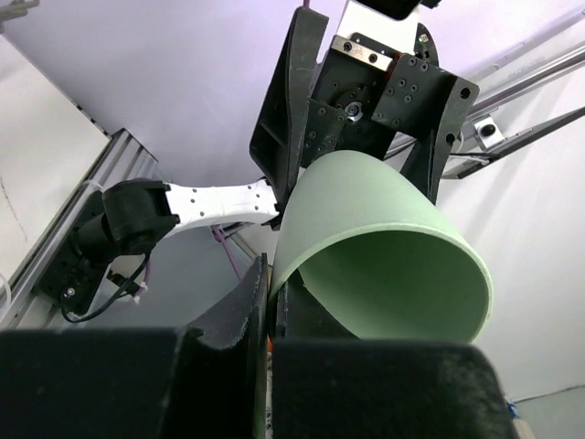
Looking at this photo, what's the depth of pixel (578, 214)?
(A) 2136 mm
(B) 918 mm
(C) 602 mm
(D) 1400 mm
Answer: B
Could you estimate how far the cup at pixel (393, 273) is from the camera?
(A) 171 mm
(B) 308 mm
Answer: A
Pixel (358, 258) vs pixel (197, 59): is the first one nearer the camera?
(A) No
(B) Yes
Answer: B
